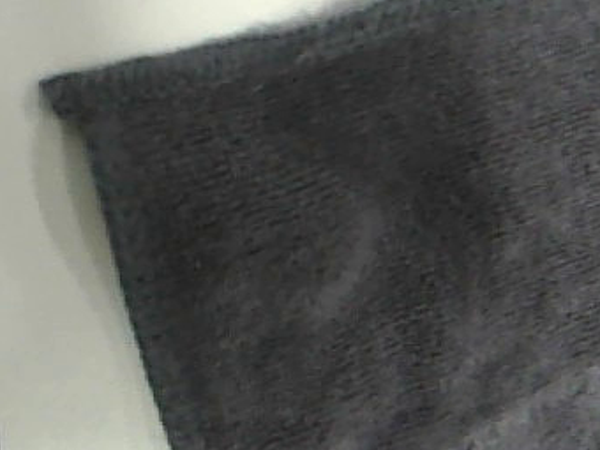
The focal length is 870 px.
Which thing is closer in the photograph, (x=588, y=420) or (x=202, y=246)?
(x=202, y=246)

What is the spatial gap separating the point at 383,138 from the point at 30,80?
0.060 metres

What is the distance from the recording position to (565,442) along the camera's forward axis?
0.599 feet

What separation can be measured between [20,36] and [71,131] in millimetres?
16

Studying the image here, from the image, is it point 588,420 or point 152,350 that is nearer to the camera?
point 152,350

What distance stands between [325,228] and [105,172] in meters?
0.039

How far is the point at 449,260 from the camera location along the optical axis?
0.163m

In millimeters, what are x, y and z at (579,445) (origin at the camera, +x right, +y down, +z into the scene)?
(59, 47, 184)

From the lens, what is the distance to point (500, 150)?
164 millimetres

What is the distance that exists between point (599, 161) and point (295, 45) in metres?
0.069

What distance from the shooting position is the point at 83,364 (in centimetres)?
14.2

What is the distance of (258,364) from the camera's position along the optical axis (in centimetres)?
15.0

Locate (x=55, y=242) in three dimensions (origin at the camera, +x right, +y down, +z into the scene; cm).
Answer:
(-3.8, 0.3, 13.7)

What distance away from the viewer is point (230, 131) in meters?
0.141

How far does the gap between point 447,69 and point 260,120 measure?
1.49 inches

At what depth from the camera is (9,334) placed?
13.7 centimetres

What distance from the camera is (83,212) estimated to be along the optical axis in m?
0.138

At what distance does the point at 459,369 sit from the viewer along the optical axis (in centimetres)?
16.8

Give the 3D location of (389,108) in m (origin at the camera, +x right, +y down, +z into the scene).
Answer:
(0.016, -0.020, 0.153)
